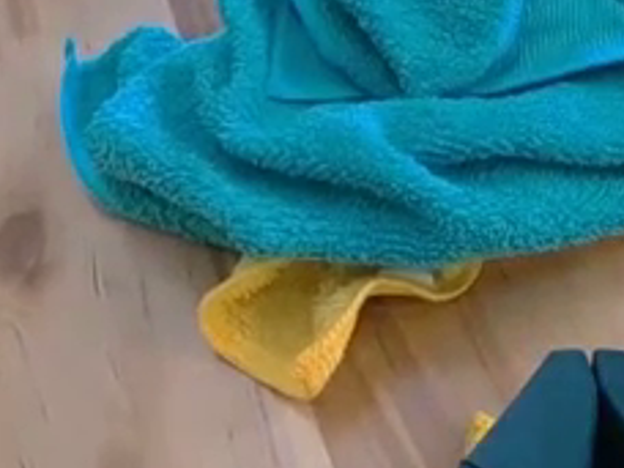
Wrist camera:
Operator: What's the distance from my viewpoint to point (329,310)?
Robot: ~24.4 cm.
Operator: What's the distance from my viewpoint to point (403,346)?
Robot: ~25.2 cm.
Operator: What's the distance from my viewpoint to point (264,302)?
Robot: ~25.4 cm.
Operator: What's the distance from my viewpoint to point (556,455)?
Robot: ~7.4 cm.
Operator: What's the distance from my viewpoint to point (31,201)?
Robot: ~31.4 cm.
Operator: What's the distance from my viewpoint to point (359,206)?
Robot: ~24.2 cm.
